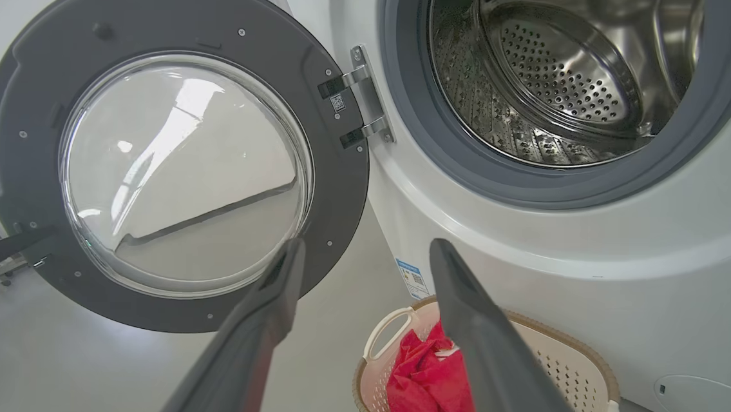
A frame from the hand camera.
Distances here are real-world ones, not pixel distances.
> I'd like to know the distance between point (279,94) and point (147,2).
approximately 15.8 cm
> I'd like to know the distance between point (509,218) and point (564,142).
approximately 25.4 cm
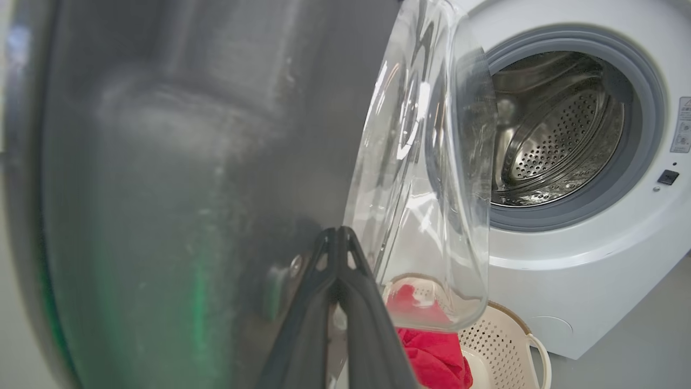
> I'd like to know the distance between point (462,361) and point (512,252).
approximately 21.7 cm
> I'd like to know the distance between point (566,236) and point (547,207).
approximately 5.8 cm
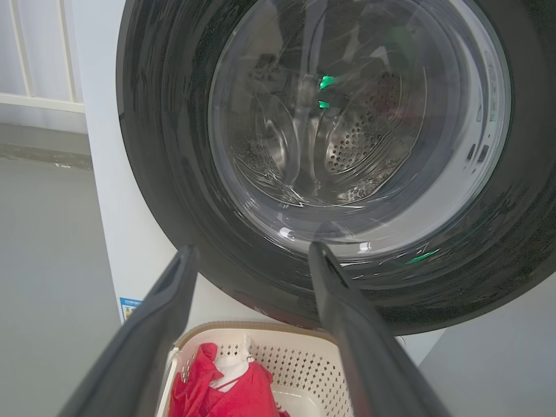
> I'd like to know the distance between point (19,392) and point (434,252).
approximately 64.4 cm
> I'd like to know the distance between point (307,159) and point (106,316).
approximately 50.8 cm
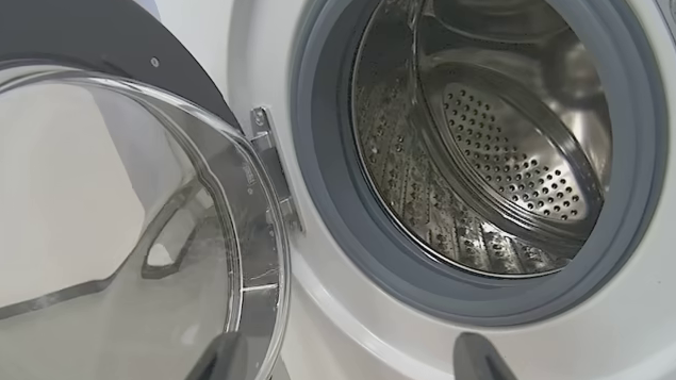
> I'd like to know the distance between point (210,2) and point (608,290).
approximately 41.1 cm
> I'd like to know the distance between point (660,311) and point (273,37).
approximately 38.1 cm
